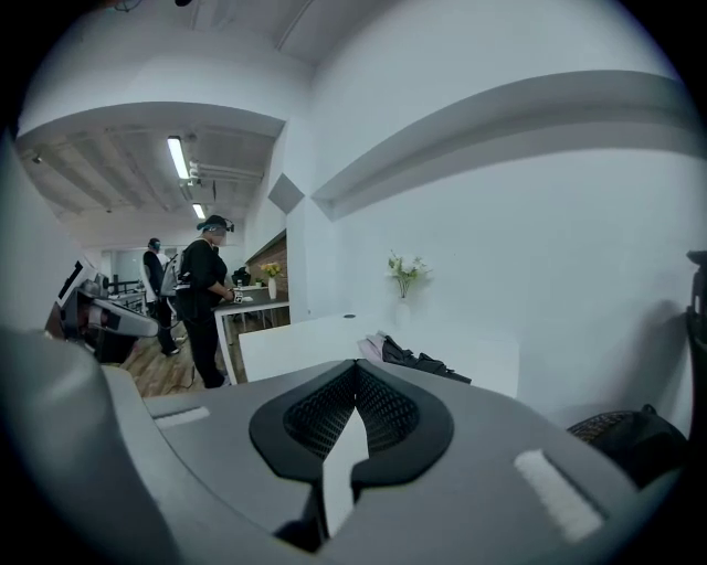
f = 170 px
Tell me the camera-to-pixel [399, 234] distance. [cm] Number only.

68.7

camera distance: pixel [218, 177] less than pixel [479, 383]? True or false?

false

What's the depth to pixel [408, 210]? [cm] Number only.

64.1

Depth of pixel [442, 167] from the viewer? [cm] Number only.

50.5

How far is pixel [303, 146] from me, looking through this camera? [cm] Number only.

92.8

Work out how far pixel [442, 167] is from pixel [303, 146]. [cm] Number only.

93.6

